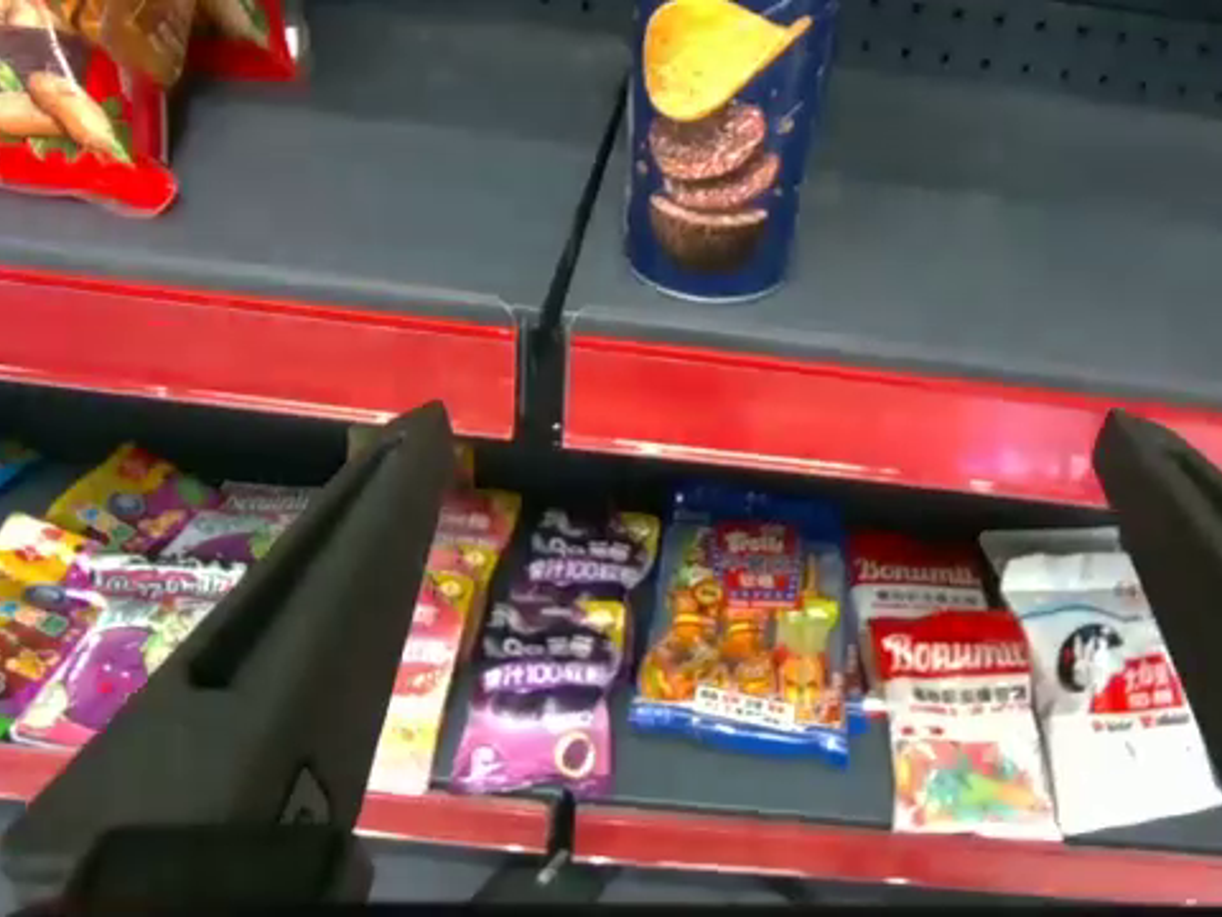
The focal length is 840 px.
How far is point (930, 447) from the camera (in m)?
0.298
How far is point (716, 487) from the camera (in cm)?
74.8
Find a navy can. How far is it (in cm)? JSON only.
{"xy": [731, 54], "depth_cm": 24.9}
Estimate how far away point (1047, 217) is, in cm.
39.2
